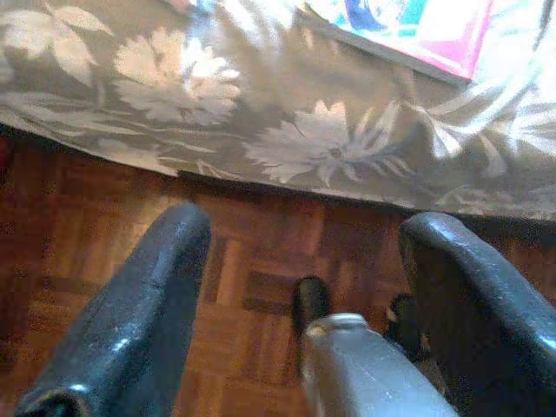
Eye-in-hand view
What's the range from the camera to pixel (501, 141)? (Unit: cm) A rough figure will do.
~31 centimetres
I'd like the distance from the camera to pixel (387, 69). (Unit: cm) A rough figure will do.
~28 centimetres
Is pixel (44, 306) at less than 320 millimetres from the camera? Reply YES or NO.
NO
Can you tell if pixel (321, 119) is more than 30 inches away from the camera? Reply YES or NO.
NO
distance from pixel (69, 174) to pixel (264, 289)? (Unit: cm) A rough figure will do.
~44 centimetres
